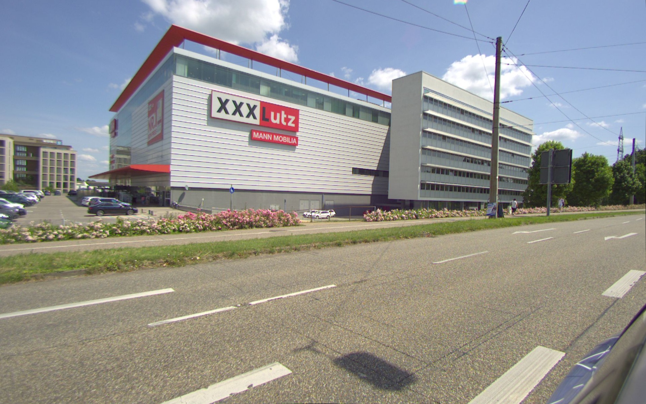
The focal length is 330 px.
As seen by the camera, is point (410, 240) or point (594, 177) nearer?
point (410, 240)

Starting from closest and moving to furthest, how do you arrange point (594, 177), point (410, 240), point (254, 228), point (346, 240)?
1. point (346, 240)
2. point (410, 240)
3. point (254, 228)
4. point (594, 177)

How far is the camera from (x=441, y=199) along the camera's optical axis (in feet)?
234

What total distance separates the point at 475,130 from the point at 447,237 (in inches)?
2988

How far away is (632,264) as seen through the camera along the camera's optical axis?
7547 mm

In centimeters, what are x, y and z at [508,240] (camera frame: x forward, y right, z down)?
(1199, 682, 148)

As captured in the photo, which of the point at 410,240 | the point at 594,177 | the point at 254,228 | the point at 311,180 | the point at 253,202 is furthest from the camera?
the point at 311,180

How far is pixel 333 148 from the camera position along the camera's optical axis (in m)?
74.0

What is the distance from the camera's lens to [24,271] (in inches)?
236

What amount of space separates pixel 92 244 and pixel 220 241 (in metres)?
3.31

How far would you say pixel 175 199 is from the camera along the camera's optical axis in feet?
176

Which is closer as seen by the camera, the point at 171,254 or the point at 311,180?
the point at 171,254

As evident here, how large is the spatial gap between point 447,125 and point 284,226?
216 ft

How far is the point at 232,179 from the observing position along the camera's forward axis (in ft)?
194

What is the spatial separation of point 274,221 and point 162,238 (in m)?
5.27

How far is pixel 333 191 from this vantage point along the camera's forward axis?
2924 inches

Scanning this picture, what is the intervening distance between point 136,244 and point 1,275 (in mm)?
3493

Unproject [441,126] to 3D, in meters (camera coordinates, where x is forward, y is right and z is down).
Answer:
(70.13, 25.72, -14.50)

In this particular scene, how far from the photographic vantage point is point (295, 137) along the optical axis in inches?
2637

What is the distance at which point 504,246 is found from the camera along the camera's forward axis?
34.7ft

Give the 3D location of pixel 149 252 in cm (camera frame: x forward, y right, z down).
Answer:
(768, -390, 120)

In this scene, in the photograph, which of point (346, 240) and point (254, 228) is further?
point (254, 228)

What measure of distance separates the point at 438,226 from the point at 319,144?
57.8 meters
